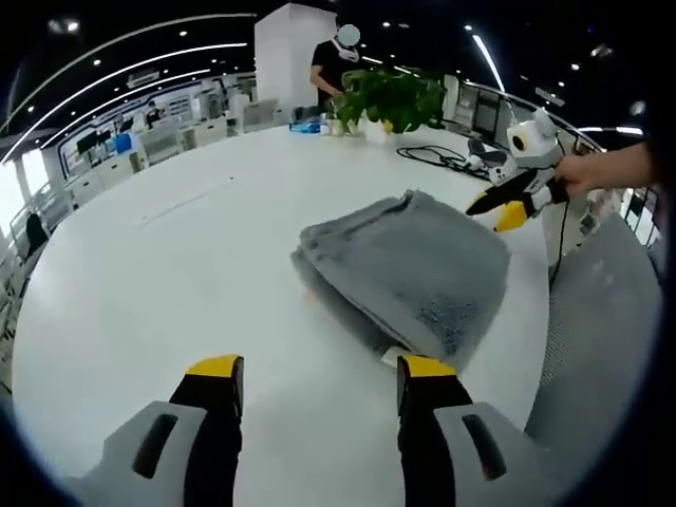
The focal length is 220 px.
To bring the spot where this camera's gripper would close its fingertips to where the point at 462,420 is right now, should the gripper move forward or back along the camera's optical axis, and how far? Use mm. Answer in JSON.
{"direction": "back", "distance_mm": 74}

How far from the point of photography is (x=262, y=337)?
0.550 ft

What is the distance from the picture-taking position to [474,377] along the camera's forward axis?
0.441 feet

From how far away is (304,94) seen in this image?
2.54 metres

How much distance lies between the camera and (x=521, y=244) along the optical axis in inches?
10.90

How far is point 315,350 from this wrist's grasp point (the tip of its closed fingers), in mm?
43

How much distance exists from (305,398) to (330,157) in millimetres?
522

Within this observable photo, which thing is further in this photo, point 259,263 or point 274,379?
point 259,263

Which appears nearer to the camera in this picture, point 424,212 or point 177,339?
point 177,339

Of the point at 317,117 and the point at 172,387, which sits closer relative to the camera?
the point at 172,387

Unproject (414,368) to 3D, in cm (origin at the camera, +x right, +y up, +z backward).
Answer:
(4.0, -5.3, -9.2)

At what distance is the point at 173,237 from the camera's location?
271mm

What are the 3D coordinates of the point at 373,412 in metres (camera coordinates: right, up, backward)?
(0.029, -0.105, -0.123)

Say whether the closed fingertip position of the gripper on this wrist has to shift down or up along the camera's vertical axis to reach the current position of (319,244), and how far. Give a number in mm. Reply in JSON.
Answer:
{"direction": "up", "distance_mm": 62}

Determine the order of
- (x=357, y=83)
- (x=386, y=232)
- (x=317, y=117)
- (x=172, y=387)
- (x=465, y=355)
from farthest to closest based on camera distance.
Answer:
(x=317, y=117)
(x=357, y=83)
(x=386, y=232)
(x=465, y=355)
(x=172, y=387)

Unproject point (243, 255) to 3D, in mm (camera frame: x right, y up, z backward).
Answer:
(-99, 3, -243)

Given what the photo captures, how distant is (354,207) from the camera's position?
327 mm

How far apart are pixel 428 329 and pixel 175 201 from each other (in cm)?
47.2

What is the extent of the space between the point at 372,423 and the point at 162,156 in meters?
2.77

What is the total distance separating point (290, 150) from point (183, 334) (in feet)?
1.88

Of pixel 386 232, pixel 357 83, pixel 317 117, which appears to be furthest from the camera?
pixel 317 117

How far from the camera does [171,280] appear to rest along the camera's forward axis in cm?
20.9

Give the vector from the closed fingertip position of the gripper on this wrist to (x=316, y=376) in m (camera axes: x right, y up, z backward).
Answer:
(-0.007, -0.035, -0.021)

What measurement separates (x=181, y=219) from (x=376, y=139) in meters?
0.68

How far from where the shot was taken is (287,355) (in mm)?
157

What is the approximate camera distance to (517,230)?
1.018 feet

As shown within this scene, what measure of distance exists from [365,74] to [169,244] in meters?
0.73
